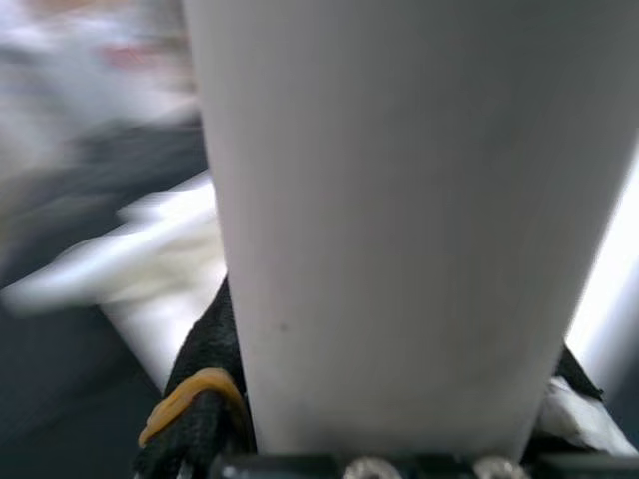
At what distance from the camera does the surface at column 349, row 145 appear? Roughly 1.8 inches
The surface at column 349, row 145 is how far from the white leg at column 398, row 219? Roughly 0.4 inches
The surface at column 594, row 171 — depth? Roughly 1.8 inches
